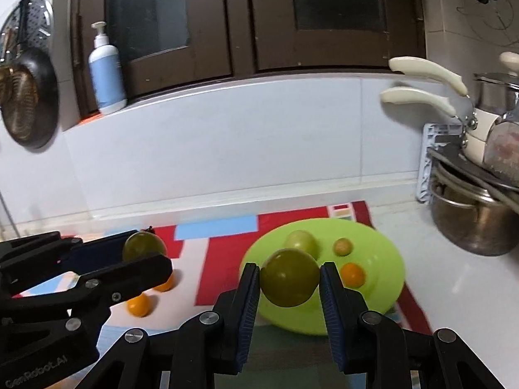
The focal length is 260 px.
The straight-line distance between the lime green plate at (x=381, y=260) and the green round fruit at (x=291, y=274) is 26.2 cm.
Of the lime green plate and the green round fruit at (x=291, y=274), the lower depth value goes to the green round fruit.
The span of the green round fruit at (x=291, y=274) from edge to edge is 2.6 cm.
